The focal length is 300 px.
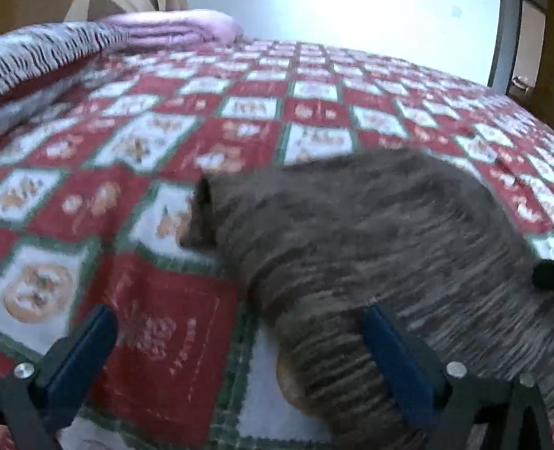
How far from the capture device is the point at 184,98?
41.6cm

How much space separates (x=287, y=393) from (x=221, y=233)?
0.274 ft

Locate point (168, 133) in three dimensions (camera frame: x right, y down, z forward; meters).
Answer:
(-0.122, -0.106, 0.311)

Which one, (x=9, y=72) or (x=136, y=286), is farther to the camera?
(x=9, y=72)

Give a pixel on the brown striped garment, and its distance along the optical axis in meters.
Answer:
(382, 242), 0.155 meters

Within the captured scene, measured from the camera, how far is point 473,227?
0.575 feet

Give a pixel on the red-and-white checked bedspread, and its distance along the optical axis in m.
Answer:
(159, 144), 0.286 m

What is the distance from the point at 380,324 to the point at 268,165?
0.201 m

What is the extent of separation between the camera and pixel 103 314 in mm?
90

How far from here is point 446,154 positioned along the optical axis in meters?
0.360

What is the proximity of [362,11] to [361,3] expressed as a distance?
0.228ft

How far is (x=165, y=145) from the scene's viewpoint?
0.288 meters

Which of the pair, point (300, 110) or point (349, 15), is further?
point (349, 15)

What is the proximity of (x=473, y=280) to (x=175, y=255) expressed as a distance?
0.184 m

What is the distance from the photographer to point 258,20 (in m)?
1.754

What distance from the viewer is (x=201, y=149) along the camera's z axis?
28.6cm

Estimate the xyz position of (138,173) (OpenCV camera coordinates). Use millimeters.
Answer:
(-122, -46, 241)

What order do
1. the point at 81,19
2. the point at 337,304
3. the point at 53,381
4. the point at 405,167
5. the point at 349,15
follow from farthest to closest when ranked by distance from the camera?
the point at 349,15 → the point at 81,19 → the point at 405,167 → the point at 337,304 → the point at 53,381

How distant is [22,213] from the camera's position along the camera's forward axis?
180 mm
